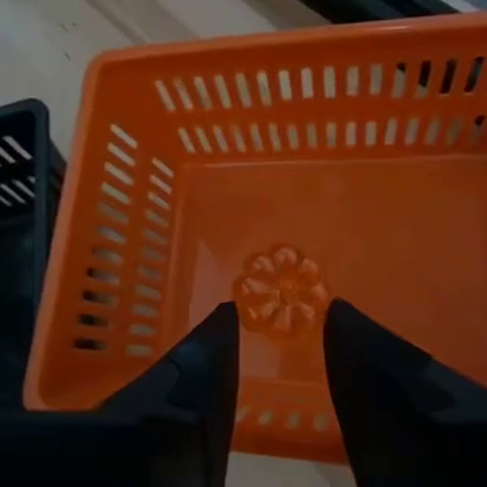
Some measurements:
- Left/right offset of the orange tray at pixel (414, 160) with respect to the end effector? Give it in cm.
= 5.7 to the right
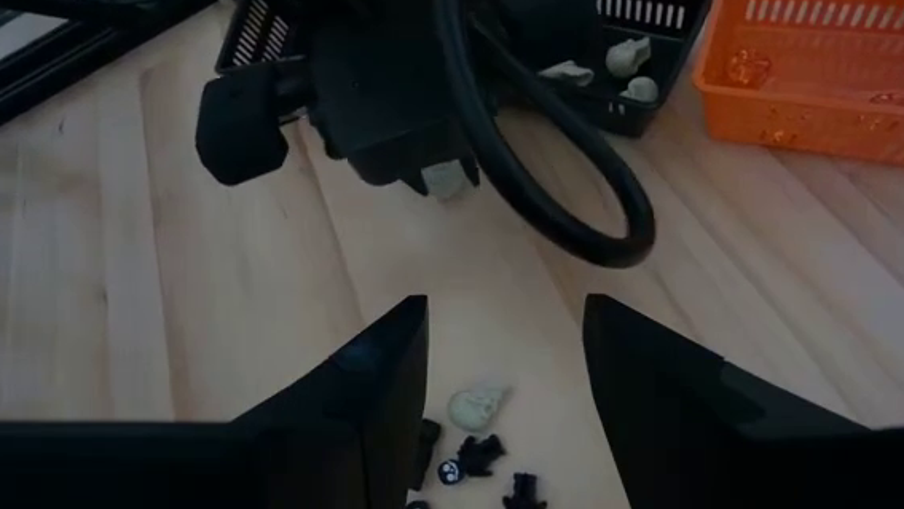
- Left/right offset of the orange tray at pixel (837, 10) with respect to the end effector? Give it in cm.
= 21.5 to the right
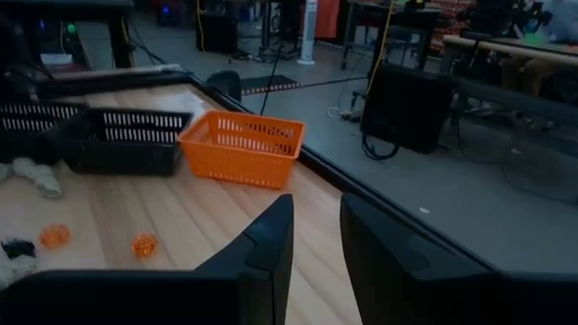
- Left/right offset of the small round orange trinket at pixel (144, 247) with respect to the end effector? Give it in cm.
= 14.7 to the left
